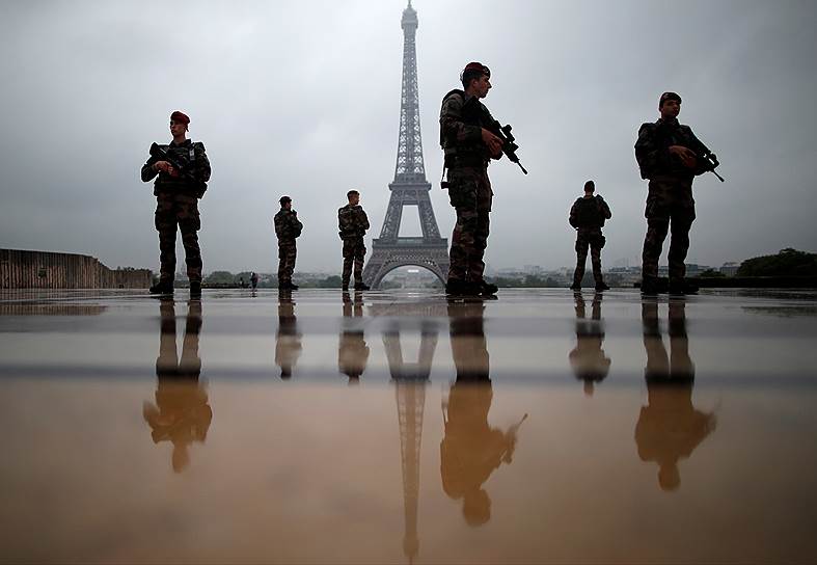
In the depth comparison of pixel (191, 168) and pixel (450, 115), the closer one is pixel (450, 115).
From the lens, the soldier @ (469, 179) is about 452 cm away.
The camouflage trousers @ (469, 221) and the soldier @ (469, 179) sit about 33 cm from each other.
In this image, the depth of the camouflage trousers @ (469, 221) is roughly 450 cm.
From where the picture was taken, pixel (475, 99) is about 446 cm away.
